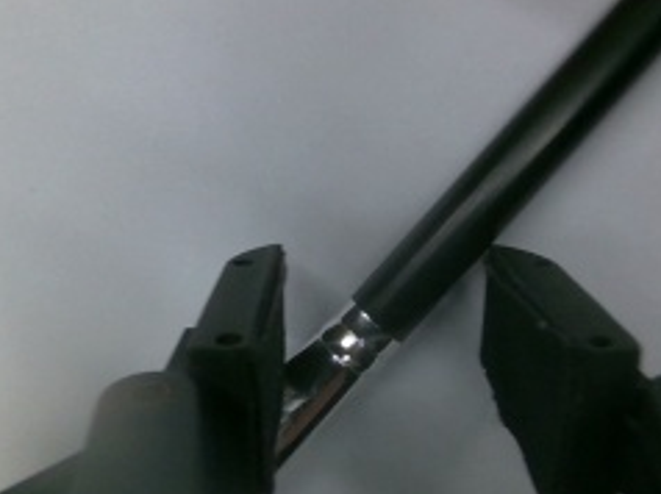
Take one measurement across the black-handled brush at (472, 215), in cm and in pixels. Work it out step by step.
Physical span ~ 1.0 cm
Opposite edges: (447, 193), (496, 237)
Span in the image = sqrt((496 - 447)**2 + (237 - 193)**2) = 66 px
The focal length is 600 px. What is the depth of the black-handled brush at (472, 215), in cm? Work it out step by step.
Distance from the camera = focal length * physical span / span in the image = 600 * 1.0 / 66 = 9.1 cm
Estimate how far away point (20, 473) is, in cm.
13.0
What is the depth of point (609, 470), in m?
0.069
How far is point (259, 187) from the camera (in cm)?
11.9
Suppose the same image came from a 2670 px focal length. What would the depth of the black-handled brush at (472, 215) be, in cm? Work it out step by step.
Distance from the camera = focal length * physical span / span in the image = 2670 * 1.0 / 66 = 40.5 cm
